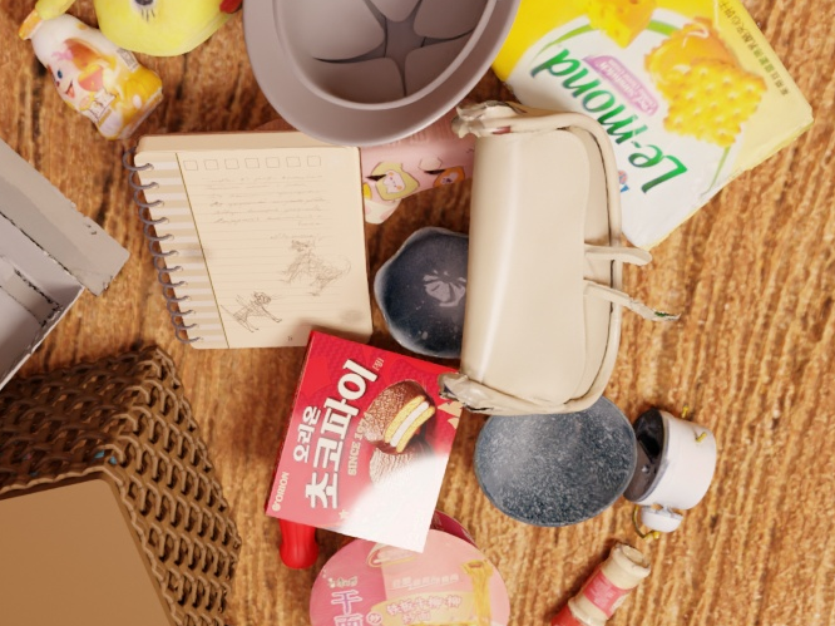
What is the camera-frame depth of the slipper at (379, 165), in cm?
88.1
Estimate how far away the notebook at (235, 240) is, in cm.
88.7
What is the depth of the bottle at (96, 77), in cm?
85.9
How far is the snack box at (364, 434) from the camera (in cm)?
94.7
